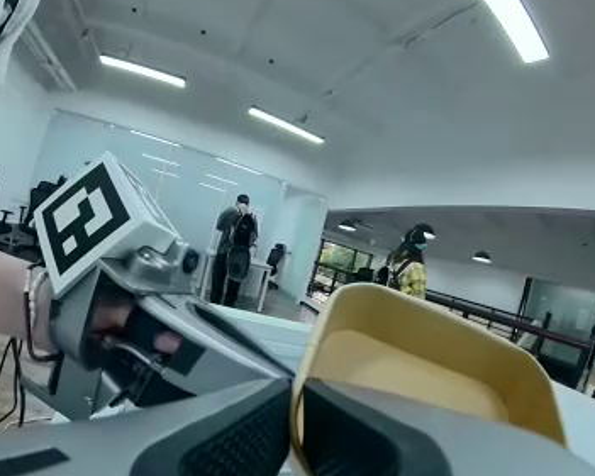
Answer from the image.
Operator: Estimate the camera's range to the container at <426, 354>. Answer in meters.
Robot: 0.146 meters
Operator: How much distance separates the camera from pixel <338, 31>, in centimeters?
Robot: 274.3 centimeters
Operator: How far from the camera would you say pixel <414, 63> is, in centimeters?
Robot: 280.3 centimeters
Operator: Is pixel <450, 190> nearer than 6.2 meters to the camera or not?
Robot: yep
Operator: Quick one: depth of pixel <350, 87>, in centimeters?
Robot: 354.4 centimeters
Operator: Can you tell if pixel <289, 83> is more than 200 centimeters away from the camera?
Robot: yep
